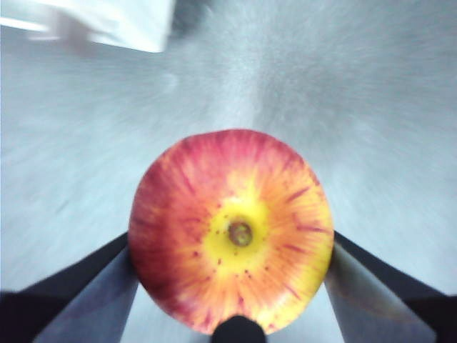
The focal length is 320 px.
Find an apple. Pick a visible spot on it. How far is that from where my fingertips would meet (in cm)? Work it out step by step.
Where the fingertips would meet: pixel (233, 232), depth ≈ 13.4 cm
Apple: pixel (230, 228), depth ≈ 9.6 cm
Ahead = object depth - fingertip depth = 9.6 - 13.4 = -3.8 cm
Right of the fingertips ≈ -0.1 cm
Down from the fingertips ≈ -0.9 cm
Total distance = sqrt(ahead^2 + right^2 + down^2) = sqrt((-3.8)^2 + (-0.1)^2 + (-0.9)^2) = 3.9 cm
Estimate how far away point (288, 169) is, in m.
0.10
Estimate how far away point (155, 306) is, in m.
0.26
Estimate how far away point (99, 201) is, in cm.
25.3
